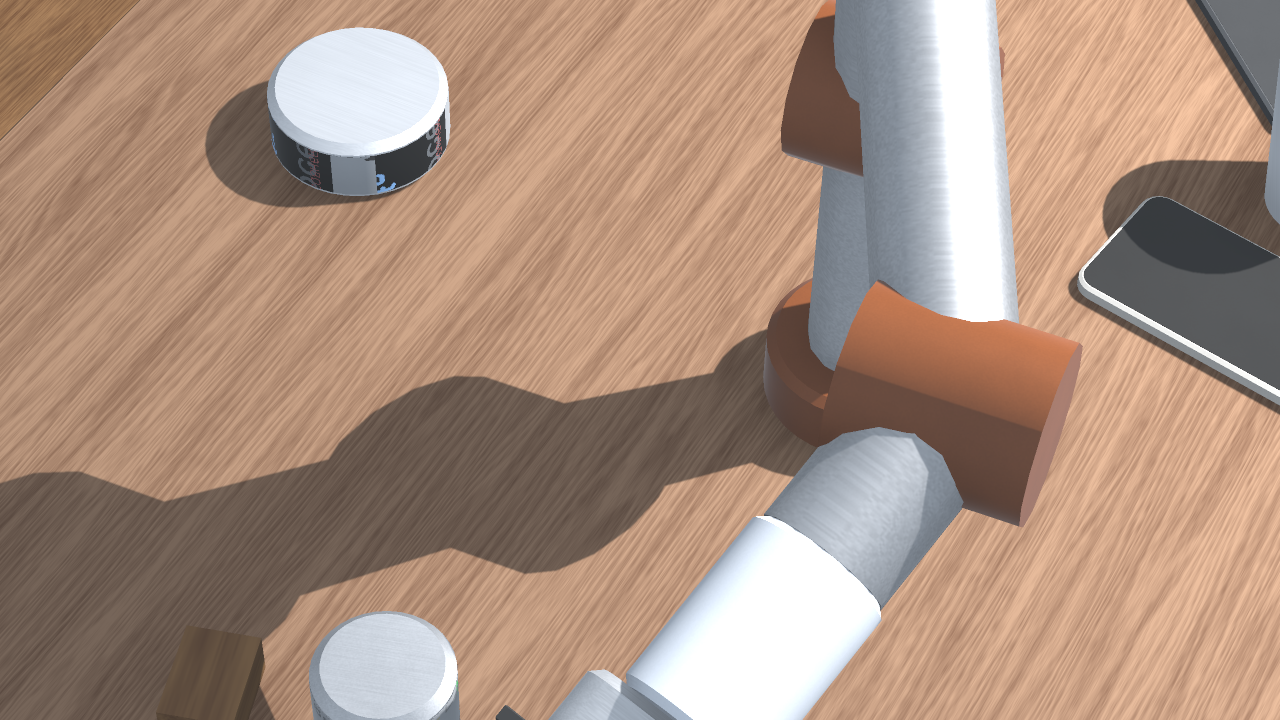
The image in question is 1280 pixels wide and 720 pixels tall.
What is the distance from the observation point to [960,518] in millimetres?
1258

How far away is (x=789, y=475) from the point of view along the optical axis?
4.171 feet

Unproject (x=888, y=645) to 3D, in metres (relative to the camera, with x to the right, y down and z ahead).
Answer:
(0.103, 0.119, 1.215)

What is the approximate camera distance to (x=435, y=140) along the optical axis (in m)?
1.370

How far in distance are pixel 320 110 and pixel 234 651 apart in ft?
0.965

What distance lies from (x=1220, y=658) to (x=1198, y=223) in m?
0.238

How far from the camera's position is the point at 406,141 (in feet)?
4.437

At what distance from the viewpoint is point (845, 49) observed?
44.23 inches

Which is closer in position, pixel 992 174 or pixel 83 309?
pixel 992 174

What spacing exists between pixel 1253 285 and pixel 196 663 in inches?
20.06

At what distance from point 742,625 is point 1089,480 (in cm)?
36.8

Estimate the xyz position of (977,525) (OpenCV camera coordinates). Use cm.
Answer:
(14.5, 7.1, 125.6)

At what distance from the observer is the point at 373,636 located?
41.40 inches

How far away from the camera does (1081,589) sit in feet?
4.052

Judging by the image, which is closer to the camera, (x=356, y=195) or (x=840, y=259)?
(x=840, y=259)

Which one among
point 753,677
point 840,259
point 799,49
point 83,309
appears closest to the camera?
point 753,677

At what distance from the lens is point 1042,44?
4.747ft
